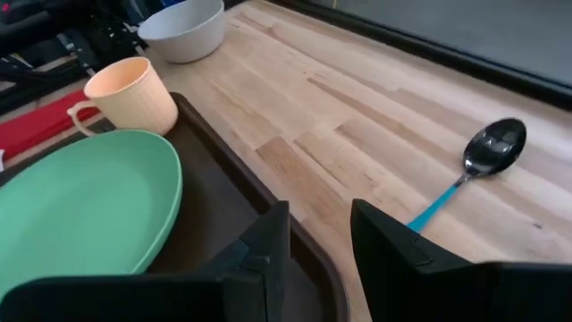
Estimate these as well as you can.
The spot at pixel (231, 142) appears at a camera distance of 37.9 cm.
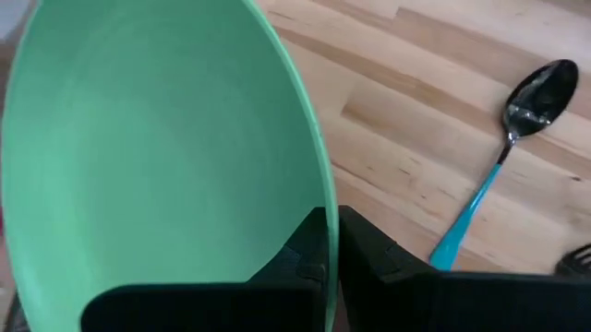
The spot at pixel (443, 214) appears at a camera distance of 28.4 cm.
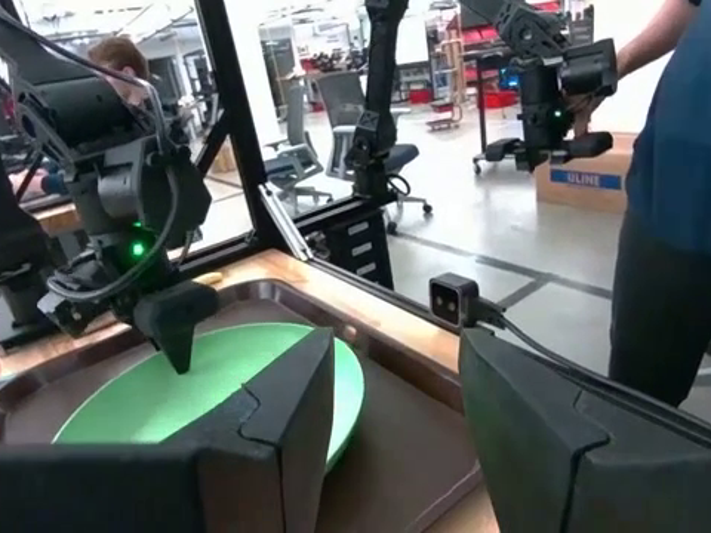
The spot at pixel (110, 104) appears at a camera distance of 39.4 cm.
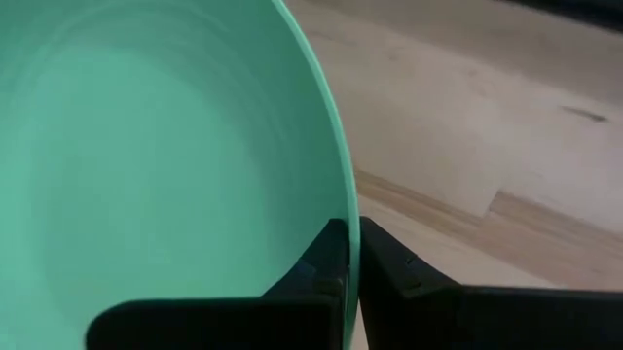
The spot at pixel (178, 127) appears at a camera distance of 14.3 cm.
